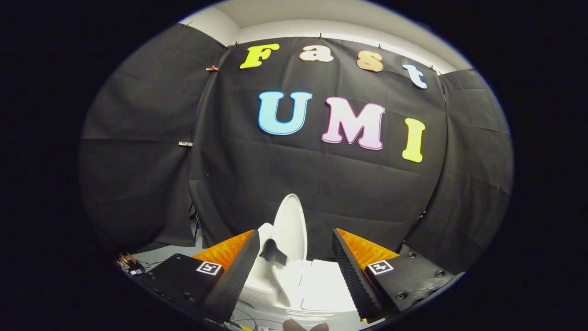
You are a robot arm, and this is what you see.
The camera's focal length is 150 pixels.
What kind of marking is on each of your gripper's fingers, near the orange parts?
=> A black and white square marker
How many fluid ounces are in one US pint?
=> 16 fluid ounces
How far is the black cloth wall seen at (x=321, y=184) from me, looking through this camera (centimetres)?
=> ~84.6 centimeters.
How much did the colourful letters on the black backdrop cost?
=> I can't tell what the letters cost from a photo.
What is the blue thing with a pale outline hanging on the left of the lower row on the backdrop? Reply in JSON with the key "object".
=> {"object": "letter U"}
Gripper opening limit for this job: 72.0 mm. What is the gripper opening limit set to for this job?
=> 72.0 mm
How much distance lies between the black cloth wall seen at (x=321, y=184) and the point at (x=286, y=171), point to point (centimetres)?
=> ~21.6 centimeters.
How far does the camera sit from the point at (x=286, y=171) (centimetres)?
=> ~87.0 centimeters.
